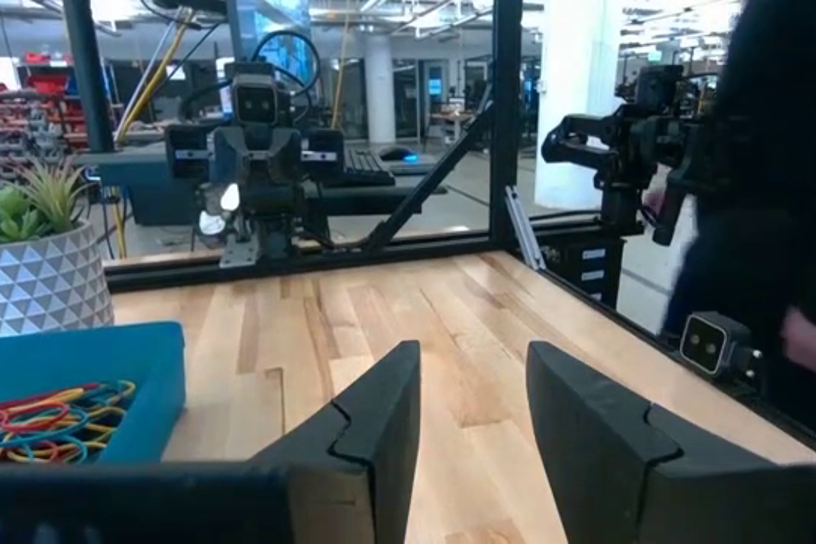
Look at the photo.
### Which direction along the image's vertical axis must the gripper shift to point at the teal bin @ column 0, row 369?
Down

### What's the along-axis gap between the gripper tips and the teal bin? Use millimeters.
~196 mm

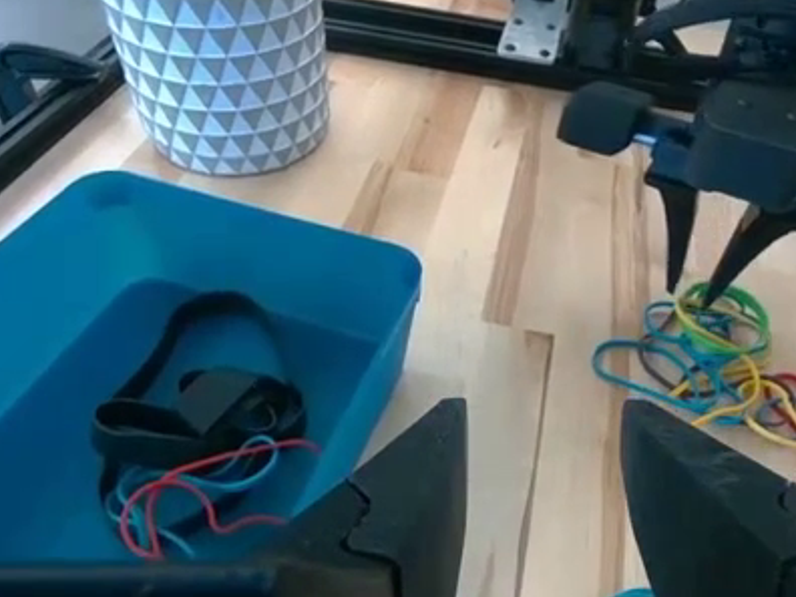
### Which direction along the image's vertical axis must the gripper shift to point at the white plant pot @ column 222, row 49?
Up

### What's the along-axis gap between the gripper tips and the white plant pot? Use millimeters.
~307 mm

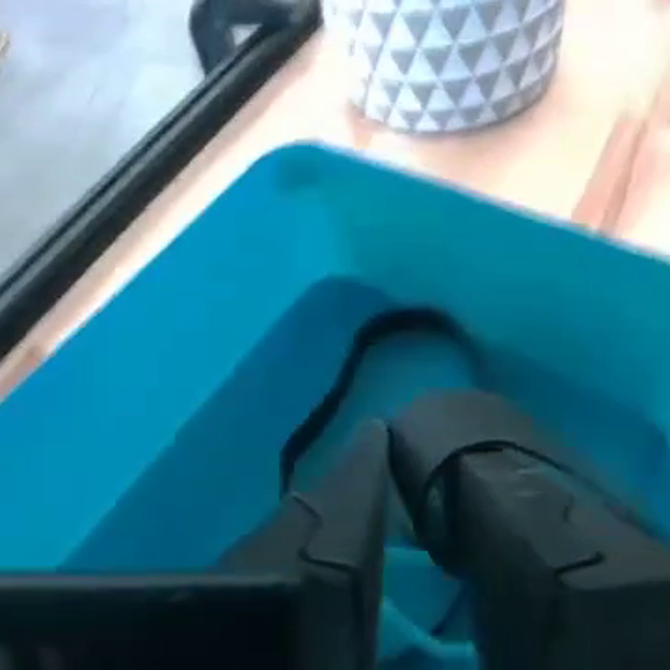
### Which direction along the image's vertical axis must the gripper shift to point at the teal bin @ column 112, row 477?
Down

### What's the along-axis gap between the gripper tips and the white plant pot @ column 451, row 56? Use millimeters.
~223 mm

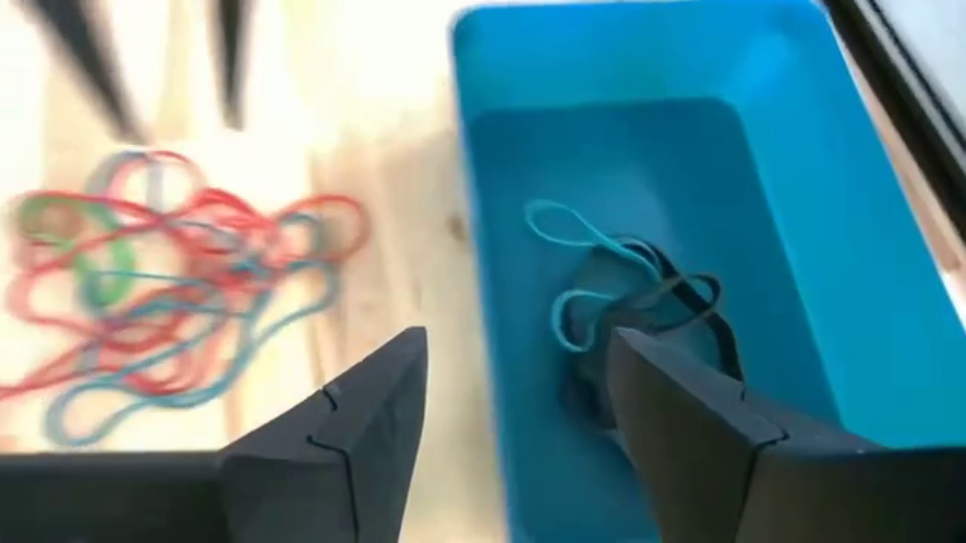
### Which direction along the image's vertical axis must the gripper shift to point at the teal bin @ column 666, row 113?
Up

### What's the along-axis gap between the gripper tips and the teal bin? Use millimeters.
~215 mm

